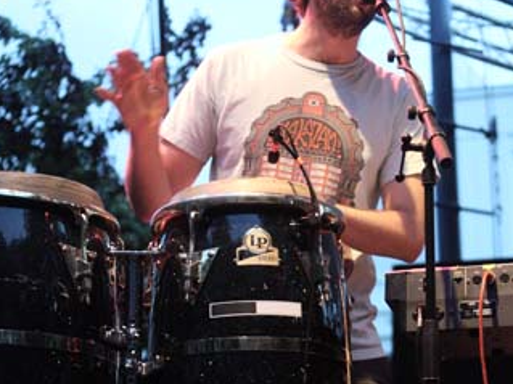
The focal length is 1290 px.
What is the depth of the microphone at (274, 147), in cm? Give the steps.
Edges: (275, 127), (274, 164)
True size parallel to the image plane ≈ 6.6 cm
Size in pixels = √((275 - 274)² + (164 - 127)²) = 37 px
Depth = focal length · true size / size in pixels = 1290 · 6.6 / 37 = 230.1 cm
